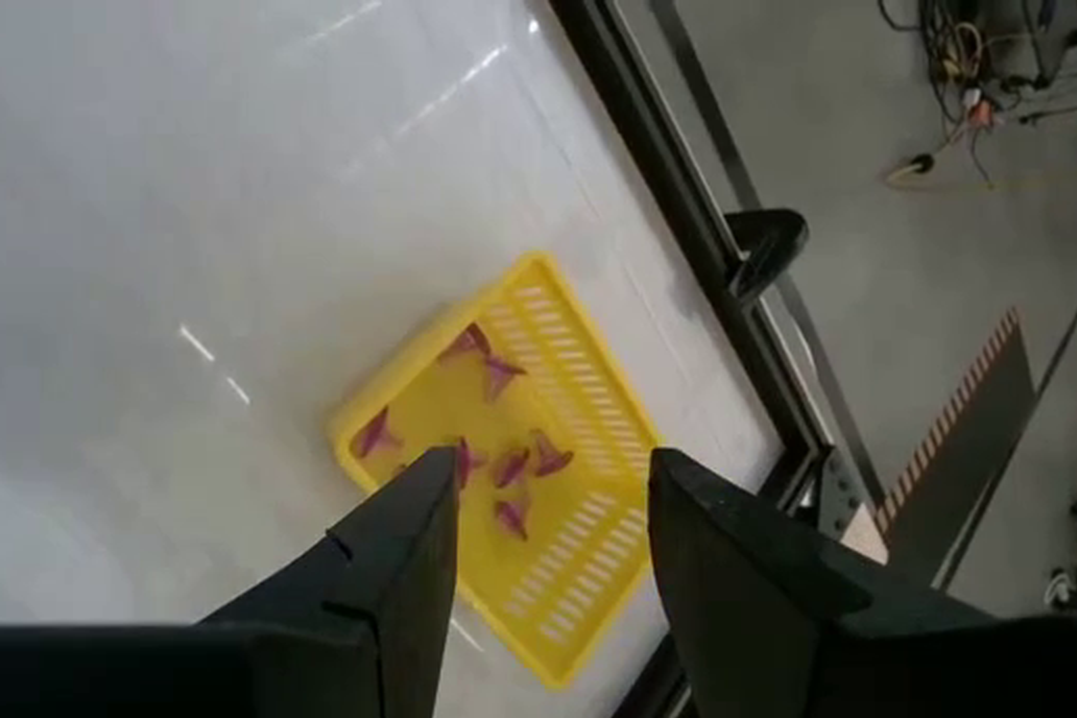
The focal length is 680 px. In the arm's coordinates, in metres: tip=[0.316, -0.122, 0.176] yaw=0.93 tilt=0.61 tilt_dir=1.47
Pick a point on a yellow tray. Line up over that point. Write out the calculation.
Yellow tray: at (545, 583)
Going straight down, the gripper lands at: (288, 393)
Gap right in the picture ≈ 0.117 m
Gap up in the picture ≈ -0.096 m
Picture right, in the arm's axes = (cos(yaw), sin(yaw)) = (cos(0.93), sin(0.93)) = (0.598, 0.802)
Picture up, in the arm's axes = (-sin(yaw), cos(yaw)) = (-0.802, 0.598)
Move = gap right × picture right + gap up × picture up = 0.117 × (0.598, 0.802) + (-0.096) × (-0.802, 0.598) = (0.147, 0.036) m
New position = tip + move = (0.316, -0.122) + (0.147, 0.036) = (0.463, -0.086) m
Distance to move = √(0.147² + 0.036²) = 0.151 m
Lined up before the move (within 0.02 m)? 0.151 ≥ 0.02, so no
